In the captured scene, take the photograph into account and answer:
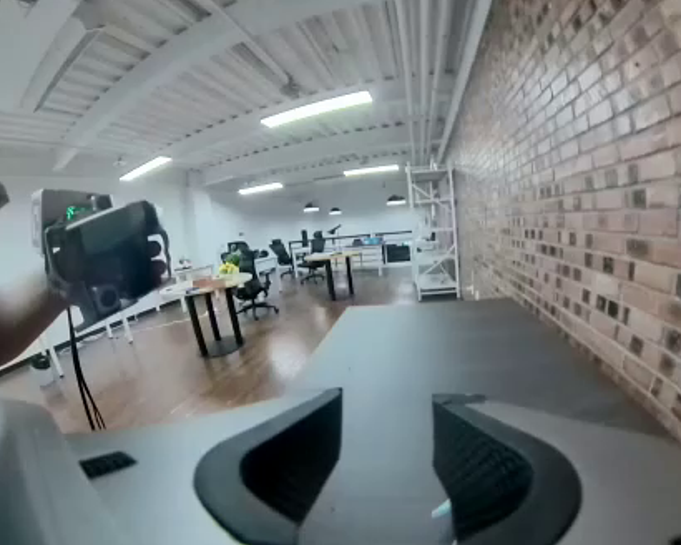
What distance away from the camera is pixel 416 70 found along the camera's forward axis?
7.419 feet

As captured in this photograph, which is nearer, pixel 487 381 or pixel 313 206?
pixel 487 381

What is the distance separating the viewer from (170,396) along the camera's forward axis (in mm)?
1840

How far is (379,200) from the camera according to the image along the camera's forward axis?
202.50 inches

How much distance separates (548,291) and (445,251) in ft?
9.640

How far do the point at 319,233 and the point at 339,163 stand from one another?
1512 millimetres

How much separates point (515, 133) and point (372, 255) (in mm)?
5302

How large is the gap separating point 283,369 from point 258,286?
1709mm

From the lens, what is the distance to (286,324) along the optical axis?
10.773 ft

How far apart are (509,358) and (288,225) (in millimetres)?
5367

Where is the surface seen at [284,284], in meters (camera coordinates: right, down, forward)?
(-1.284, 0.287, 5.791)

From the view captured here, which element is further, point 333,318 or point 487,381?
point 333,318

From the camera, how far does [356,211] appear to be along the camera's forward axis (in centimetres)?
526.3

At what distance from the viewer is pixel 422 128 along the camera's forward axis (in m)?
3.399

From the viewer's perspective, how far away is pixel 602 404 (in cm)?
30.7

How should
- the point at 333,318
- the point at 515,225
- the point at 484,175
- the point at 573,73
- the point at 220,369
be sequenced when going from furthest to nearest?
the point at 333,318
the point at 220,369
the point at 484,175
the point at 515,225
the point at 573,73

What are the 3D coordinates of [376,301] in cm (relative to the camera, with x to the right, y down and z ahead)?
(54.2, 45.0, 380.2)

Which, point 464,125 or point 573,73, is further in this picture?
point 464,125

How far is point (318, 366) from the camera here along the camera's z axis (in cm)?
72.9

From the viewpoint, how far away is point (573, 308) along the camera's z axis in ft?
2.114

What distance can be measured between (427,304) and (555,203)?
70.9cm

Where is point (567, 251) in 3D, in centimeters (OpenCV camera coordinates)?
(80.6, -7.1, 67.2)

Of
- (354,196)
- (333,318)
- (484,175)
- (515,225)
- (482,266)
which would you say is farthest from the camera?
(354,196)
